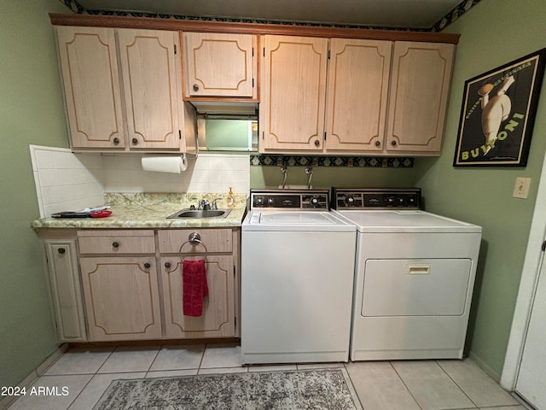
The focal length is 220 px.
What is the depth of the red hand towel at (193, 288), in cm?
144.4
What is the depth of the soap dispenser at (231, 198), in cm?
202.9
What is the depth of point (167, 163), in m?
1.715
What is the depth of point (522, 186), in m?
1.231
